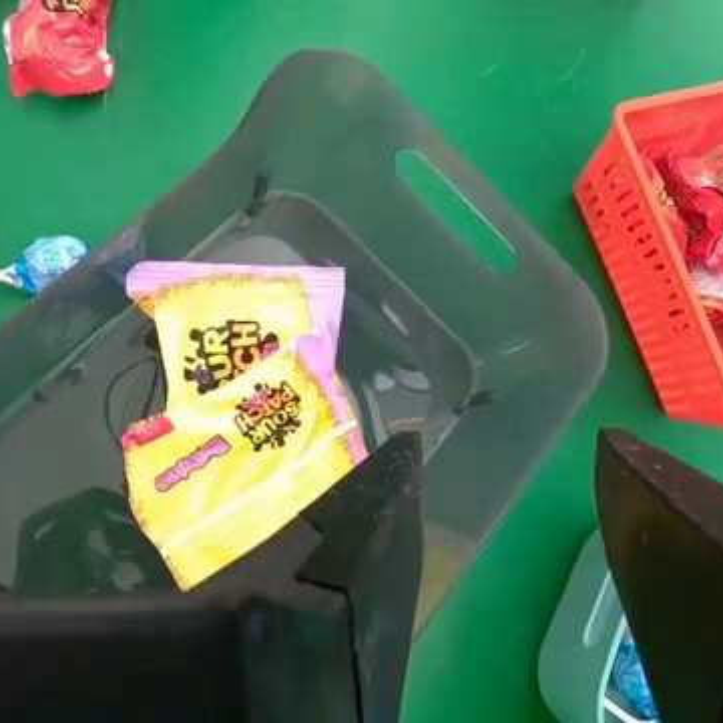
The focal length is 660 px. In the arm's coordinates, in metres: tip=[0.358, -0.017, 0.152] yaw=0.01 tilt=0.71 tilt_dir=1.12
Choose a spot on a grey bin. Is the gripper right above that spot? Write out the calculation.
Grey bin: at (464, 302)
Spot straight below the gripper: (324, 505)
Error right in the image ≈ 0.047 m
Error up in the image ≈ 0.080 m
Image right, in the arm's axes = (cos(yaw), sin(yaw)) = (cos(0.01), sin(0.01)) = (1.000, 0.010)
Image up, in the arm's axes = (-sin(yaw), cos(yaw)) = (-0.010, 1.000)
Move = error right × image right + error up × image up = 0.047 × (1.000, 0.010) + 0.080 × (-0.010, 1.000) = (0.046, 0.080) m
Goal = tip + move = (0.358, -0.017) + (0.046, 0.080) = (0.404, 0.063) m
Distance to move = √(0.046² + 0.080²) = 0.092 m
Lined up (within 0.02 m)? 0.092 ≥ 0.02, so no
